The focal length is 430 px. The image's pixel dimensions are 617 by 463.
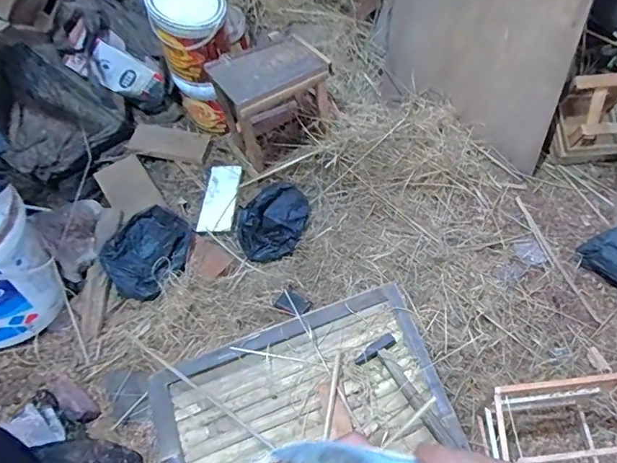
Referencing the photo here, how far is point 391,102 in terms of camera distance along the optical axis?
130.8 cm

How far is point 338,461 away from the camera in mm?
276

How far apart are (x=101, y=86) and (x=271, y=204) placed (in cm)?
63.4

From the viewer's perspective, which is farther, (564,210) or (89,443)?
(564,210)

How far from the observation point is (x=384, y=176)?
1.224 m

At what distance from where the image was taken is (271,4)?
61.96 inches

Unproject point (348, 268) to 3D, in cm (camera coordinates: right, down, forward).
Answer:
(11.2, 10.2, 113.8)

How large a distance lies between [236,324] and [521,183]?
2.915 ft

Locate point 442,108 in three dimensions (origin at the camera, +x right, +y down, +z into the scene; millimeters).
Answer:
(381, -339, 1210)

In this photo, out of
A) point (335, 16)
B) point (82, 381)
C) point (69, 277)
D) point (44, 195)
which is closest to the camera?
point (82, 381)

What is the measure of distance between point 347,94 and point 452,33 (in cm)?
35.2

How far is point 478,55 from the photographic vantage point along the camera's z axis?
118.2 centimetres

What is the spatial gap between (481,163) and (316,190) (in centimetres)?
48.7

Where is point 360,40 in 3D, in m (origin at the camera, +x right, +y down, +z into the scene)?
(0.185, -0.617, 1.497)

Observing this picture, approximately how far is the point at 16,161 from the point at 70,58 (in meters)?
0.321

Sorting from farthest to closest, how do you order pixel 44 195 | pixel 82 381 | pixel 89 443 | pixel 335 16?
1. pixel 335 16
2. pixel 44 195
3. pixel 82 381
4. pixel 89 443

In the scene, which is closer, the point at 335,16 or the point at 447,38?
the point at 447,38

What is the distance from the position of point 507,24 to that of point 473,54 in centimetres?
10.7

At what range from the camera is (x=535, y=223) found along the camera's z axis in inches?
44.65

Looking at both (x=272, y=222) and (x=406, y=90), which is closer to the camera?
(x=272, y=222)

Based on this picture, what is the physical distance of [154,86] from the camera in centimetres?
149.0

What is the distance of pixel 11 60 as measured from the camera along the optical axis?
141.7 cm

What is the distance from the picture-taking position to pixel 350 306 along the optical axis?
2.259 ft
